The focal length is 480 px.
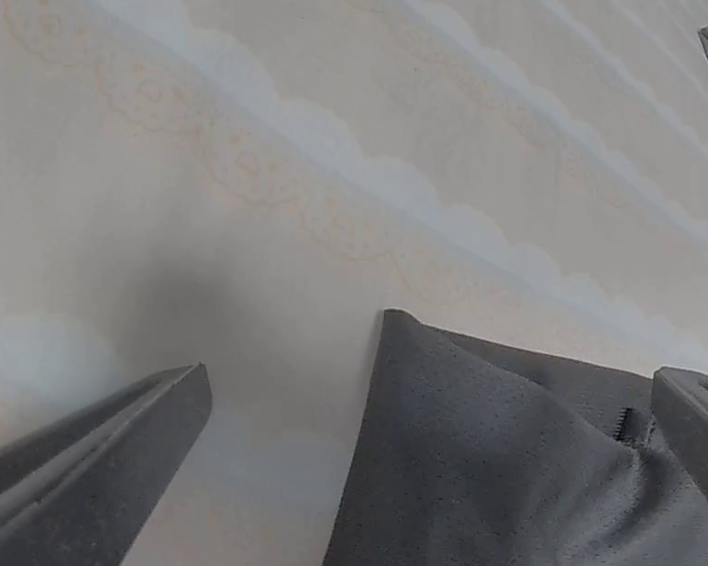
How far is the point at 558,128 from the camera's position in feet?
0.591

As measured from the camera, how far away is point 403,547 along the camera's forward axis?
0.106m

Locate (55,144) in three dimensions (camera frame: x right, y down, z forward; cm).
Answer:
(-6.4, -2.6, 9.1)

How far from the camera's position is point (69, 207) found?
92 millimetres

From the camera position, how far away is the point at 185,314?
0.332ft

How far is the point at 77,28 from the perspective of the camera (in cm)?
9.5

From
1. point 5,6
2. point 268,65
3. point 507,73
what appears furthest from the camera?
point 507,73

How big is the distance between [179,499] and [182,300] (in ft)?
0.132

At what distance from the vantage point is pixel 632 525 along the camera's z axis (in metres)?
0.132

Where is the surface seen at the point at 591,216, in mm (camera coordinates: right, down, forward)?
(96, -24, 179)

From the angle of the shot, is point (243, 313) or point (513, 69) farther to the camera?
point (513, 69)

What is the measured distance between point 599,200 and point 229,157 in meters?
0.153

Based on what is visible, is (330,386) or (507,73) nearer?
(330,386)

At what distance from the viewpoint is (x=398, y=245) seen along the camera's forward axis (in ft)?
0.428

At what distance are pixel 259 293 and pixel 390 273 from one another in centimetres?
3.6

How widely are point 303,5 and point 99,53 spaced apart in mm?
62

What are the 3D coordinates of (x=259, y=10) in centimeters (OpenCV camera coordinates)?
(-2.9, -7.5, 12.0)

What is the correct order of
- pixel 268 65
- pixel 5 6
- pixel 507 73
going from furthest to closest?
pixel 507 73 → pixel 268 65 → pixel 5 6

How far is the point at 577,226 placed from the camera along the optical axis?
17.3cm

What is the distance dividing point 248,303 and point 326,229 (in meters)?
0.027

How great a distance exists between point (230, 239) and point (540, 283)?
0.103 metres

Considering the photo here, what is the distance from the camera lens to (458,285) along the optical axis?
138mm

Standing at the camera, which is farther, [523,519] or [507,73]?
[507,73]
